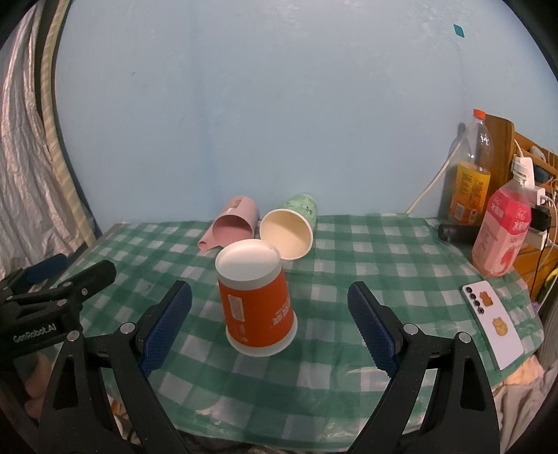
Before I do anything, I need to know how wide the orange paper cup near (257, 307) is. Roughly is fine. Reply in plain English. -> The orange paper cup near (257, 307) measures 6 cm across.
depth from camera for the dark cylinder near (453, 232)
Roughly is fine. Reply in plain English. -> The range from the camera to the dark cylinder near (453, 232) is 31 cm.
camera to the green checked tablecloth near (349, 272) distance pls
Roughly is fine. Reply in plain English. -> The depth at the green checked tablecloth near (349, 272) is 30 cm.
